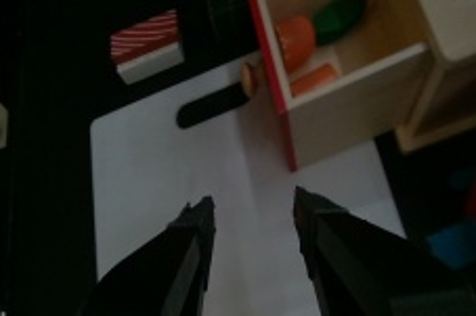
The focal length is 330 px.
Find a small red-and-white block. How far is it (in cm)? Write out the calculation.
Pixel: (147, 42)
Edge pixels: (113, 62), (179, 35)
Size in pixels = sqrt((179 - 113)^2 + (62 - 35)^2) = 71 px
True size: about 7.7 cm
Distance from the camera = focal length * true size / size in pixels = 330 * 7.7 / 71 = 35.8 cm
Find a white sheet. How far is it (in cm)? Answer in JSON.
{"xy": [221, 300], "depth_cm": 28.8}
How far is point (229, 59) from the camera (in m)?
0.359
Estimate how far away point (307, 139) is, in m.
0.264
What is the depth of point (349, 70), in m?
0.324
